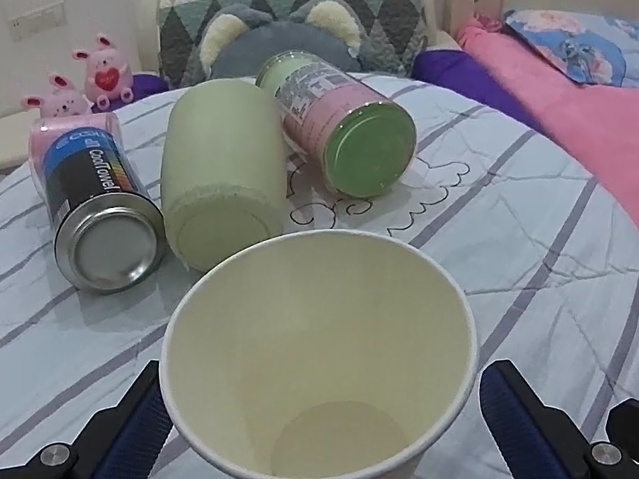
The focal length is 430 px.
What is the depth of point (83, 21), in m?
1.021
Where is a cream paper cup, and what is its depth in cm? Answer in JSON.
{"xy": [319, 376], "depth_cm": 14.6}
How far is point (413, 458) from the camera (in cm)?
7.2
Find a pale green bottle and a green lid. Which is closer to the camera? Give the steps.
Pale green bottle: pixel (221, 183), depth ≈ 19.7 cm
Green lid: pixel (343, 124), depth ≈ 23.1 cm
Depths: 19.7 < 23.1
Answer: pale green bottle
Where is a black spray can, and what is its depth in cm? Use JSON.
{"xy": [96, 202], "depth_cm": 19.1}
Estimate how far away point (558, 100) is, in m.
0.717
